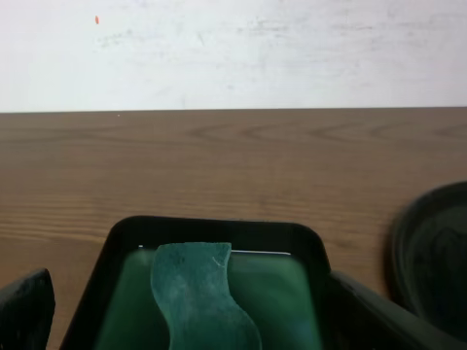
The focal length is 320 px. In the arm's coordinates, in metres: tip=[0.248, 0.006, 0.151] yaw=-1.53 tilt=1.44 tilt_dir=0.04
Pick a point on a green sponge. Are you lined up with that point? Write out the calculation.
Green sponge: pixel (209, 324)
Where the gripper would land if it went straight down: below the image
Gap right in the image ≈ 0.013 m
Gap up in the image ≈ 0.068 m
Image right, in the arm's axes = (cos(yaw), sin(yaw)) = (cos(-1.53), sin(-1.53)) = (0.041, -0.999)
Image up, in the arm's axes = (-sin(yaw), cos(yaw)) = (0.999, 0.041)
Move = gap right × image right + gap up × image up = 0.013 × (0.041, -0.999) + 0.068 × (0.999, 0.041) = (0.068, -0.010) m
Target = tip + move = (0.248, 0.006) + (0.068, -0.010) = (0.316, -0.004) m
Distance to move = √(0.068² + (-0.010)²) = 0.069 m
Lined up (within 0.02 m)? 0.069 ≥ 0.02, so no
